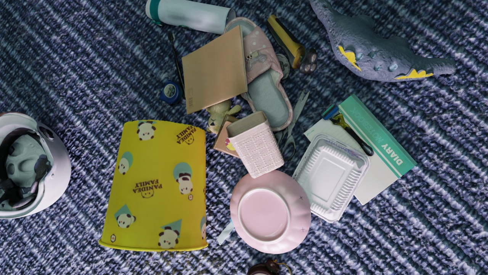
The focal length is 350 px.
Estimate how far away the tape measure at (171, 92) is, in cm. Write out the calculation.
Opposite edges: (177, 83), (166, 103)
True size across the view ≈ 5.6 cm
Size in pixels = √((177 − 166)² + (103 − 83)²) = 23 px
Depth = focal length × true size / size in pixels = 350 × 5.6 / 23 = 85.2 cm
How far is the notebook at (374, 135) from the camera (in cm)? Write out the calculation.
Opposite edges: (338, 105), (398, 179)
True size across the view ≈ 21.5 cm
Size in pixels = √((398 − 338)² + (179 − 105)²) = 95 px
Depth = focal length × true size / size in pixels = 350 × 21.5 / 95 = 79.2 cm
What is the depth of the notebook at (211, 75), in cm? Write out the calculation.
Opposite edges: (239, 25), (187, 114)
True size across the view ≈ 23.5 cm
Size in pixels = √((239 − 187)² + (114 − 25)²) = 103 px
Depth = focal length × true size / size in pixels = 350 × 23.5 / 103 = 79.9 cm
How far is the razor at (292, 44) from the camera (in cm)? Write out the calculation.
Opposite edges: (266, 24), (316, 66)
True size across the view ≈ 15.3 cm
Size in pixels = √((316 − 266)² + (66 − 24)²) = 65 px
Depth = focal length × true size / size in pixels = 350 × 15.3 / 65 = 82.4 cm
